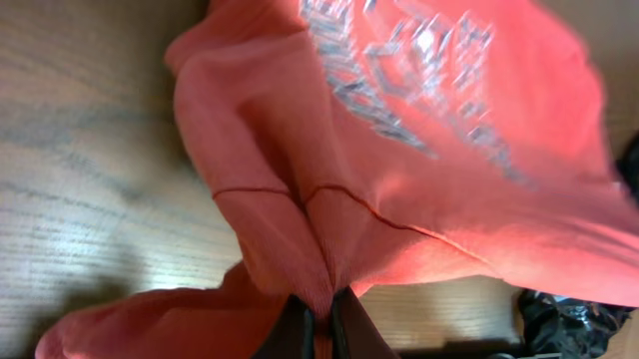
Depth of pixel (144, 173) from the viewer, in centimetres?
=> 24.1 centimeters
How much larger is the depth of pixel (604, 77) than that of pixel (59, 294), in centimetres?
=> 31.2 centimeters
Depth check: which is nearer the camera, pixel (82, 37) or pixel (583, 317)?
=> pixel (82, 37)
